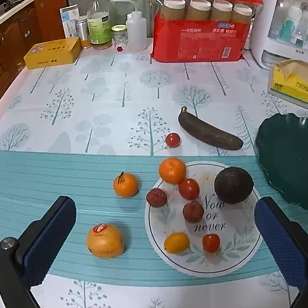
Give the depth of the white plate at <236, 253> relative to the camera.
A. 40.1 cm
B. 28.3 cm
B. 28.3 cm
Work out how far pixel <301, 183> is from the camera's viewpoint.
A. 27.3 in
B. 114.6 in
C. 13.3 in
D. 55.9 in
C. 13.3 in
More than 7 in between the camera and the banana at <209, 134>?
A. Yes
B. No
A. Yes
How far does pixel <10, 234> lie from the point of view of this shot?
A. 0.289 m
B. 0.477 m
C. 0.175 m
A. 0.289 m
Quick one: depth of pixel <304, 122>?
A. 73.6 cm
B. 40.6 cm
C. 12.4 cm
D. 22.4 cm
B. 40.6 cm
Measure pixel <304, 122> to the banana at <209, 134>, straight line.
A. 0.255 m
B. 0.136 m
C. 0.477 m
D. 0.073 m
A. 0.255 m
